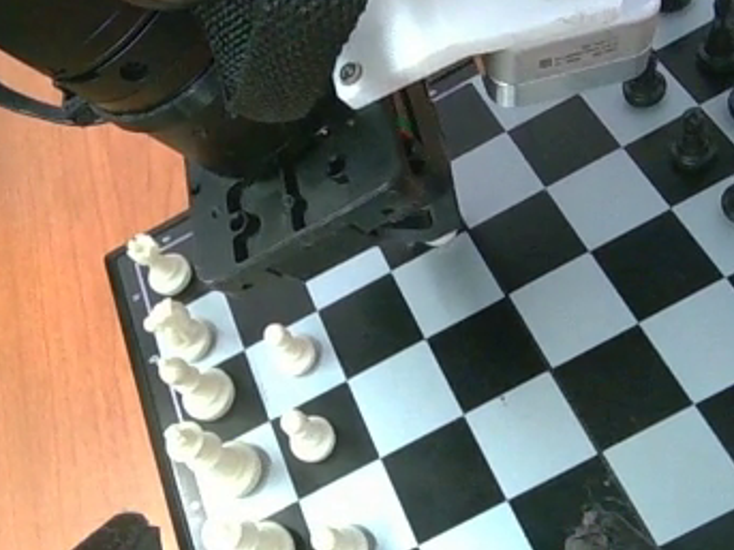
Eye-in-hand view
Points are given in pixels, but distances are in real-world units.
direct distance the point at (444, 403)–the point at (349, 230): 97 millimetres.
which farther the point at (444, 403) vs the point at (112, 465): The point at (112, 465).
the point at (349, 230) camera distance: 210 millimetres.
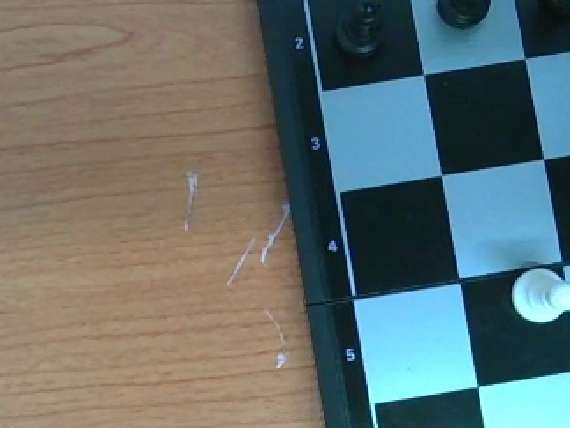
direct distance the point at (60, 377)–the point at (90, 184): 64 millimetres.
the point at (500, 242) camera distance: 209 millimetres.
